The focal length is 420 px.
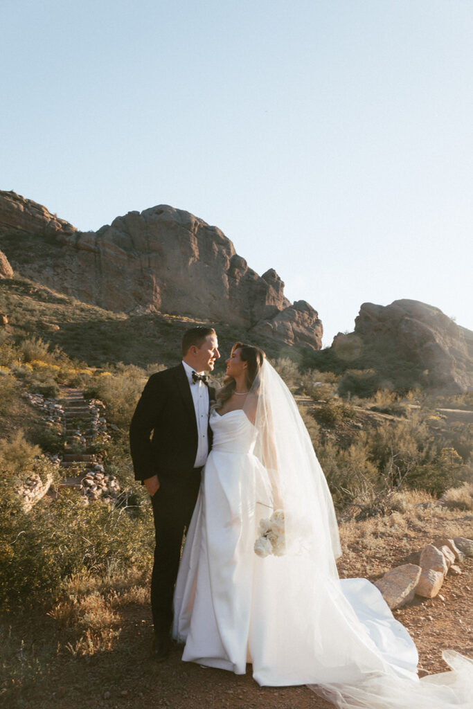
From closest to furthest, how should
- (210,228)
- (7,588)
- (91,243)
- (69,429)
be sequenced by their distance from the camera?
(7,588) < (69,429) < (91,243) < (210,228)

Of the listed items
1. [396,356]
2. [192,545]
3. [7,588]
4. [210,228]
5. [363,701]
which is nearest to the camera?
[363,701]

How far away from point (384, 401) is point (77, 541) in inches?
946

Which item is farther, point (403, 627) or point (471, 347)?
point (471, 347)

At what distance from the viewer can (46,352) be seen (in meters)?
22.3

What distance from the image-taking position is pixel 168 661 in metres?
2.95

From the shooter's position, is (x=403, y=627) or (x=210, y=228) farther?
(x=210, y=228)

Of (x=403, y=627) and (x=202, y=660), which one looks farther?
(x=403, y=627)

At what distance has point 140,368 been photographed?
31.6 meters

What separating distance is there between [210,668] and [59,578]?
1803 millimetres

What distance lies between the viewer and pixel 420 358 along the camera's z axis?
152 ft

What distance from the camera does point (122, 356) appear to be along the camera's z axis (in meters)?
33.2

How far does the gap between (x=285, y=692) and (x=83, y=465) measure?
889 centimetres

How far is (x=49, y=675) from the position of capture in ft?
9.18

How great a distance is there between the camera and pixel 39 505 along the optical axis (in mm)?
4953

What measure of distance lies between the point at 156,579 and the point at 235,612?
650 mm

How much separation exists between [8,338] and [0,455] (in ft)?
66.8

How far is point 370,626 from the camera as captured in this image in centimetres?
336

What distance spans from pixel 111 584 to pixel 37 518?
113cm

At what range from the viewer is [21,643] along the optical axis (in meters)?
3.11

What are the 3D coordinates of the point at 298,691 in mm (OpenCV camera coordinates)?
(393, 2126, 2654)

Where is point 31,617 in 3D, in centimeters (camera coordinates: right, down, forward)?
(-176, 226, 361)

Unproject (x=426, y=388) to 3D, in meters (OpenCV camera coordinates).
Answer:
(18.91, 3.42, 41.94)
